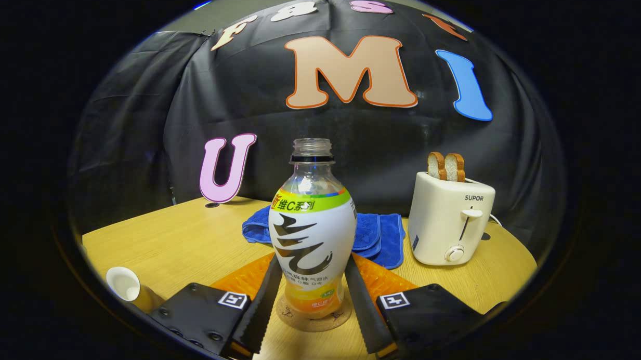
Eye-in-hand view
Measure how much further back the blue towel at pixel column 376, row 237 is relative to the white toaster at pixel column 450, row 216. [m]
Approximately 0.11 metres.
Is the spot at column 183, row 197 less than 0.28 metres out from the lens?
no
Say the depth of the spot at column 243, row 90. [m]
Looks like 0.47 metres.
Give me the range from the camera to the spot at column 238, row 157. [m]
I'd say 0.52 metres.
